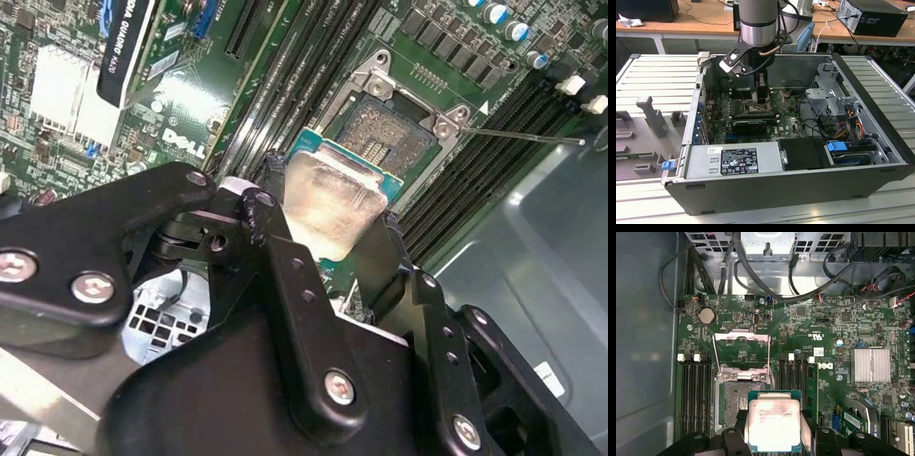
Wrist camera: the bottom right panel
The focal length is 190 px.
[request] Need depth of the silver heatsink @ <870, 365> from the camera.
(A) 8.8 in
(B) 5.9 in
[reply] A
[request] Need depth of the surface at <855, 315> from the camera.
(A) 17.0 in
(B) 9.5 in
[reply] B
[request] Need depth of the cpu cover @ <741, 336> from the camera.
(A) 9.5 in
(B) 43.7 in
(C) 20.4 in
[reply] A
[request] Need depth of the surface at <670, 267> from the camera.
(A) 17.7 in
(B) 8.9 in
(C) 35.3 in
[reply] B
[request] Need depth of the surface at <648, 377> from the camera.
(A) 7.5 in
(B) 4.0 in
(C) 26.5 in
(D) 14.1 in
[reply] A
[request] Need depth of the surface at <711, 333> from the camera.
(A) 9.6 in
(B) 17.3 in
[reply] A
